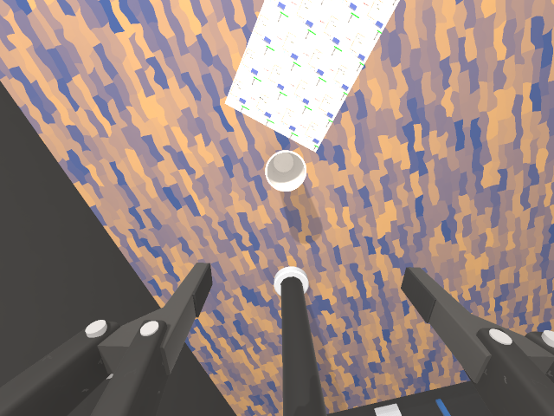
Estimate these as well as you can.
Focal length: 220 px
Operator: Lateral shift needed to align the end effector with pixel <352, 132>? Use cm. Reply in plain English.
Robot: Seen from the wrist camera, pixel <352, 132> is offset from the fingertips by 13.8 cm right.
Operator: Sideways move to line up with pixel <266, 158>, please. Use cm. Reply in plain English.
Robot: Relative to the jaws, the side-to-side position of pixel <266, 158> is 4.3 cm left.
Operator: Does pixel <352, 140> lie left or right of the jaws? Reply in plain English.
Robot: Horizontally, pixel <352, 140> is offset from the gripper to the right.
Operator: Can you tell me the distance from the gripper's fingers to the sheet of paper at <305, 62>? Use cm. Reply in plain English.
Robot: The separation between the fingertips and the sheet of paper measures 44.2 cm.
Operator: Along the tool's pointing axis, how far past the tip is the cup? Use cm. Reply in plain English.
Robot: Looking down the gripper's axis, the fingertips are behind the cup by 39.9 cm.
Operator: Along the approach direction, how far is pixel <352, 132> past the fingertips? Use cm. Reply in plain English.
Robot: The approach-axis offset between the TCP and pixel <352, 132> is 40.7 cm.
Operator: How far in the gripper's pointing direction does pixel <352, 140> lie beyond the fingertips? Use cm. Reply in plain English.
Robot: The axial distance from the jaws to pixel <352, 140> is 40.6 cm.
